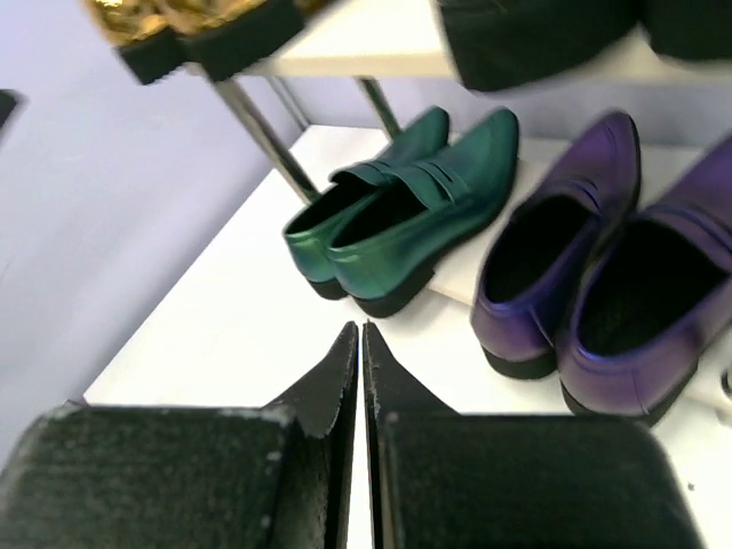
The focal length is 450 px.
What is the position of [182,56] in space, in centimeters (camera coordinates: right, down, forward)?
(-16.7, -19.6, 40.0)

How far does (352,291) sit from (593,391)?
0.833ft

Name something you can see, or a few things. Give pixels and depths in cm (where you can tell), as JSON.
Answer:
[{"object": "thin metal shelf post", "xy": [263, 143], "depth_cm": 51.2}, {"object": "teal shoes", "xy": [402, 219]}]

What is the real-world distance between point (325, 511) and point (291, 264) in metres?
0.679

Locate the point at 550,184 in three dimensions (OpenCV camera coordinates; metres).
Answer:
(0.167, -0.082, 0.408)

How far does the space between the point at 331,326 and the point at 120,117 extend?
523 mm

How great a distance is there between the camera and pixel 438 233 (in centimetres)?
48.2

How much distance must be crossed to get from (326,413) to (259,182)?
3.174 feet

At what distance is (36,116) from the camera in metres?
0.676

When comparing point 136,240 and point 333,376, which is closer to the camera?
point 333,376

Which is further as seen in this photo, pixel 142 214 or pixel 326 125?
pixel 326 125

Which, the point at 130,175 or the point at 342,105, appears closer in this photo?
the point at 130,175

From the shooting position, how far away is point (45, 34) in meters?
0.659

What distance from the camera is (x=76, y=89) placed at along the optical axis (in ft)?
2.305

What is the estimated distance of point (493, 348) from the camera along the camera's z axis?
368 mm

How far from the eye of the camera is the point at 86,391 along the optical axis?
0.825m

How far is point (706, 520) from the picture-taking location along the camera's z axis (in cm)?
33.2

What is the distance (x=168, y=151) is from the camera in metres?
0.829
